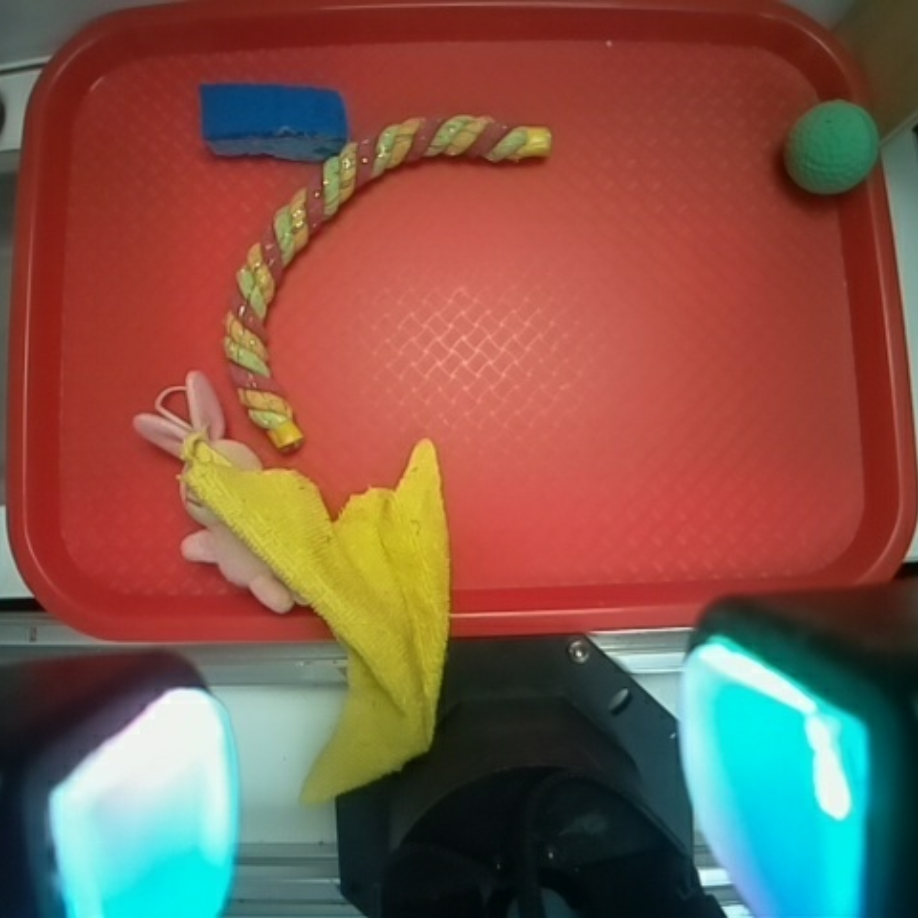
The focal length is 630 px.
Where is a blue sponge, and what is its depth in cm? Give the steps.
Pixel: (272, 121)
Endpoints: (201, 123), (347, 123)
Size in pixels = 347 − 201 = 146 px
Real size ≈ 6.7 cm
Distance from the camera = focal length × real size ÷ size in pixels = 630 × 6.7 ÷ 146 = 28.9 cm
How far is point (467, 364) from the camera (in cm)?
28.7
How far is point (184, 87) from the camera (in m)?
0.296
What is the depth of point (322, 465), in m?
0.284
